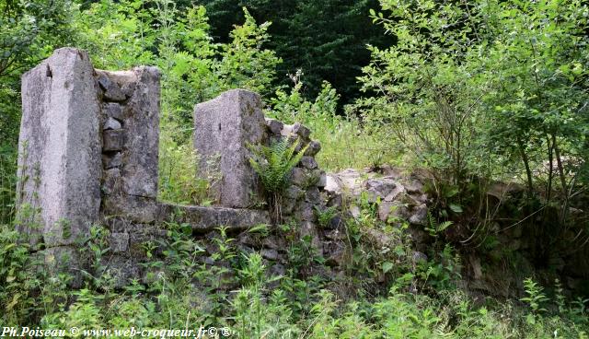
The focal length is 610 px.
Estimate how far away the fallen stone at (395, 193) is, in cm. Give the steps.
Edges: (401, 184), (387, 201)
Actual span: about 25.7 cm
Apparent span = sqrt((401 - 387)^2 + (201 - 184)^2) = 22 px
Depth = focal length * actual span / apparent span = 610 * 25.7 / 22 = 712.6 cm
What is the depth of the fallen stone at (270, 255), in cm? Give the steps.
Edges: (260, 253), (279, 254)
Actual span: about 18.1 cm
Apparent span = sqrt((279 - 260)^2 + (254 - 253)^2) = 19 px
Depth = focal length * actual span / apparent span = 610 * 18.1 / 19 = 581.1 cm
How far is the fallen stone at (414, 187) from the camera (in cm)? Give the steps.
Edges: (404, 187), (422, 187)
Actual span: about 22.3 cm
Apparent span = 422 - 404 = 18 px
Depth = focal length * actual span / apparent span = 610 * 22.3 / 18 = 755.7 cm
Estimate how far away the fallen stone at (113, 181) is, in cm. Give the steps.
Edges: (112, 168), (112, 194)
Actual span: about 21.0 cm
Apparent span = 194 - 168 = 26 px
Depth = focal length * actual span / apparent span = 610 * 21.0 / 26 = 492.7 cm
